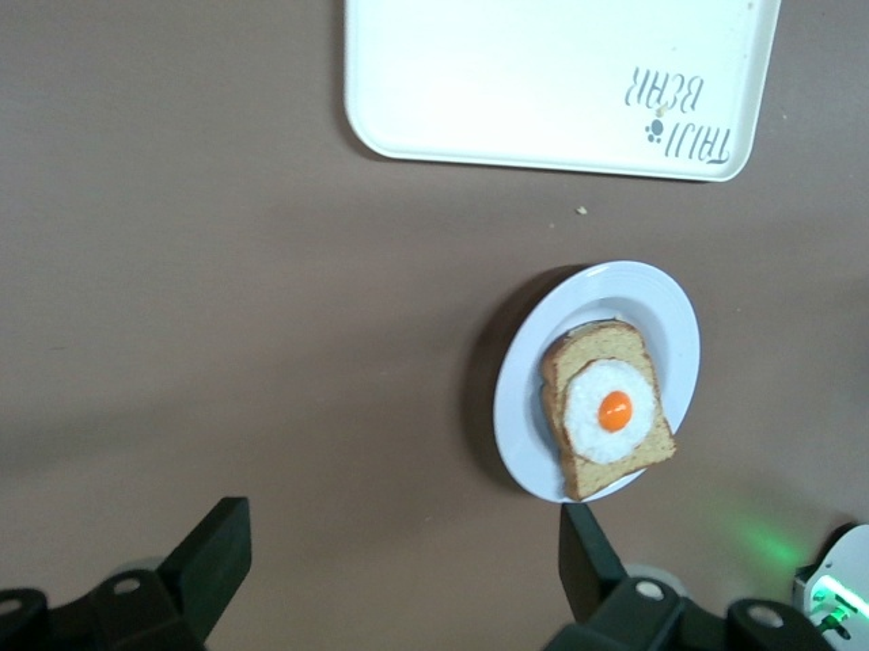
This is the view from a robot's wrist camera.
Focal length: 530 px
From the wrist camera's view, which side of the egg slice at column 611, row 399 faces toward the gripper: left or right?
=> left
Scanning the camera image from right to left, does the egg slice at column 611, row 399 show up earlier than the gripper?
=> yes
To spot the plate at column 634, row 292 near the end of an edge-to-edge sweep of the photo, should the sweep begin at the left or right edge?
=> left
